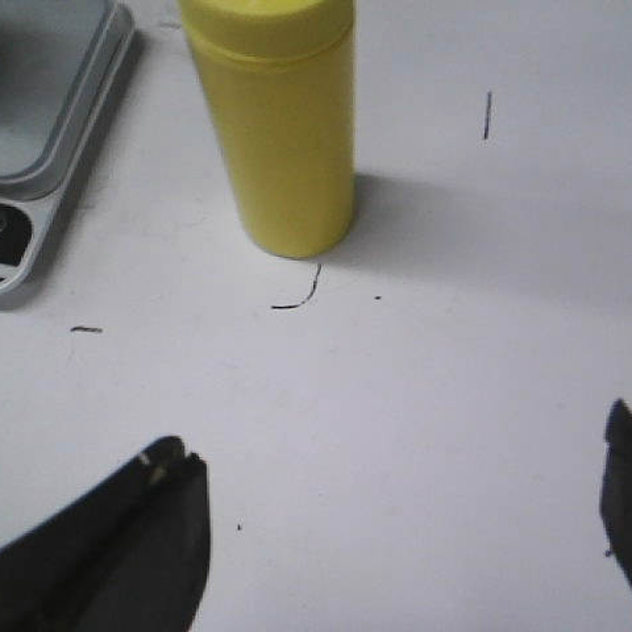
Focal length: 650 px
Hit the scale @ (59, 52) from its right side, as seen in the image: would it move toward the picture's middle?
no
Suppose the scale @ (59, 52) gets nudged to the left in the picture; would it end up more centred?
no
If grasping right here misses the bottle @ (274, 59), was the gripper too far to the right or left in the camera view?
right
